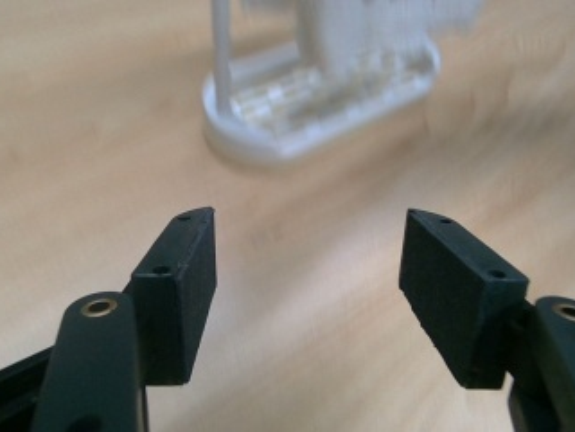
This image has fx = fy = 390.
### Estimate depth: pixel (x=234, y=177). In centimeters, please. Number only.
21

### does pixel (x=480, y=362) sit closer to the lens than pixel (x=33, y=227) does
yes

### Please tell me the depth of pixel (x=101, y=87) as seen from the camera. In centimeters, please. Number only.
24

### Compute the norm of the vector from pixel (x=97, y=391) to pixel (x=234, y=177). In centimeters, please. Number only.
16

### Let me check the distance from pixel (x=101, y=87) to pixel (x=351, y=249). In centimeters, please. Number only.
18

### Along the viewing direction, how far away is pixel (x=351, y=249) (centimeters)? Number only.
19

